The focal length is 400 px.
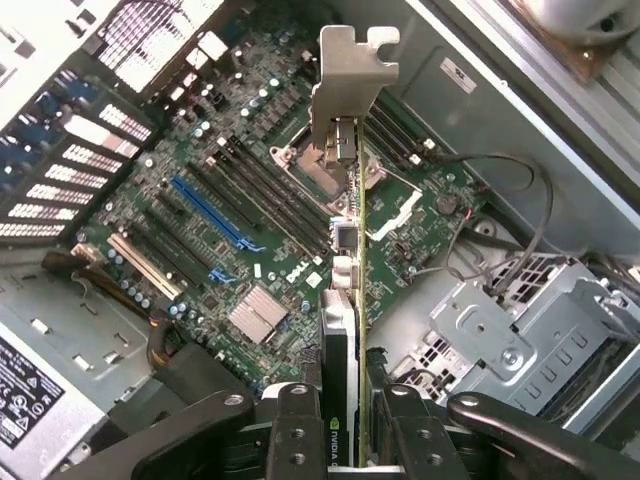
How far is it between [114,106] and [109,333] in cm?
18.3

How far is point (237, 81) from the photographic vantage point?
1.270ft

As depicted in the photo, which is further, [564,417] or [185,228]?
[185,228]

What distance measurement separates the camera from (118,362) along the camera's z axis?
30.4 centimetres

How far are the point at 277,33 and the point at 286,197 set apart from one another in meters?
0.163

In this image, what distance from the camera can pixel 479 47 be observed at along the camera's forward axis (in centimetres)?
24.6

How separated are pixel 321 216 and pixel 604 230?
0.236 m

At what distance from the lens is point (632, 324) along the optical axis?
10.95 inches

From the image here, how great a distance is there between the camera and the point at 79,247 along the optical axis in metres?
0.365

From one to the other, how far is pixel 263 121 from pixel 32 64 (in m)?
0.190

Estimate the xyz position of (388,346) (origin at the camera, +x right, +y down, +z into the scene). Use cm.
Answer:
(7.3, 10.7, 41.5)

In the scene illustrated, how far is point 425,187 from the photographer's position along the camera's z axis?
0.397m

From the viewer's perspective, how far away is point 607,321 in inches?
11.98

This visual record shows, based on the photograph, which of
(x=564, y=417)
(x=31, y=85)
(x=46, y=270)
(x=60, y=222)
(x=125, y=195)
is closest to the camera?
(x=31, y=85)

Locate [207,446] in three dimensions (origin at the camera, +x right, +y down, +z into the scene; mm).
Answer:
(-25, 46, 89)

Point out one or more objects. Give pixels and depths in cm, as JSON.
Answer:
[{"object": "metal drive cage", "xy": [520, 331], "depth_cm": 32.4}, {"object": "gpu", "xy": [344, 331], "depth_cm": 13.2}]

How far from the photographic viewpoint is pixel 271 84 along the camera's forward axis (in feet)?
1.257

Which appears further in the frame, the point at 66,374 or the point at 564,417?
the point at 564,417
